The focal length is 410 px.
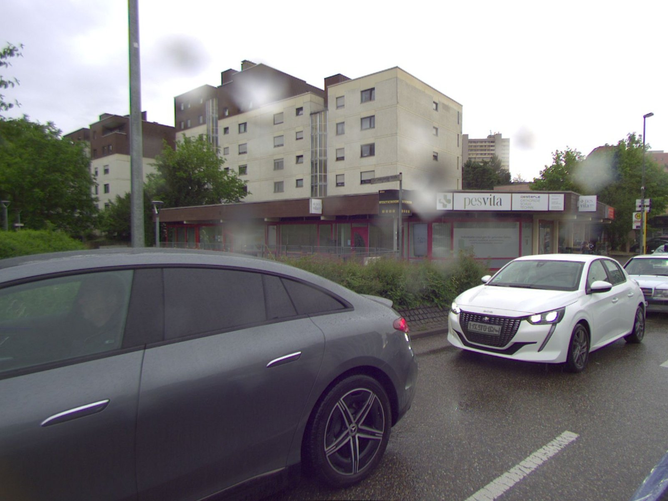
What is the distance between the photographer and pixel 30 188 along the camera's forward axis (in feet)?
119

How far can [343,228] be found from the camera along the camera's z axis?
2612 centimetres

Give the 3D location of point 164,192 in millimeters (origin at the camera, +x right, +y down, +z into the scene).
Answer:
(-15487, -5106, 38381)

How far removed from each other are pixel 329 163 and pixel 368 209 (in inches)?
972

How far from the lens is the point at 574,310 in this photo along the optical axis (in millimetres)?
4964

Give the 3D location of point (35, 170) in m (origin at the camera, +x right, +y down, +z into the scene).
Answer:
(-25.01, -6.48, 35.59)

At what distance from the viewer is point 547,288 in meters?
5.49

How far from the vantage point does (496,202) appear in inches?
793

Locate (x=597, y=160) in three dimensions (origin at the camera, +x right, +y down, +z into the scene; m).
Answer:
(26.24, -8.63, 40.32)

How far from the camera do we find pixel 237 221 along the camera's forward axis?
3181 cm

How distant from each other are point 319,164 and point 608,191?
2895cm

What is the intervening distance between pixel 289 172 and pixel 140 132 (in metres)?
44.7

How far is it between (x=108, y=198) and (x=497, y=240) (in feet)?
192

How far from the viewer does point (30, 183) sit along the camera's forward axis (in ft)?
122

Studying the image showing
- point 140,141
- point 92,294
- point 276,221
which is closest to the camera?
point 92,294

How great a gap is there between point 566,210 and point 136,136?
20.7 metres

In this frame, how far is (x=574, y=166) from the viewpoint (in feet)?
135

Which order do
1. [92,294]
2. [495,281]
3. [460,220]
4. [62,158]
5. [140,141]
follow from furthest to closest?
[62,158] → [460,220] → [495,281] → [140,141] → [92,294]

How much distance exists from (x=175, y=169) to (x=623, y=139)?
158 feet

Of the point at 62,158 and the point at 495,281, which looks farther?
the point at 62,158

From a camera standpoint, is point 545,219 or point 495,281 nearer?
point 495,281

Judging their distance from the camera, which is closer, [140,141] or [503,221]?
[140,141]

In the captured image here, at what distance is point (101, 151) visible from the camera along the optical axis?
6288 cm
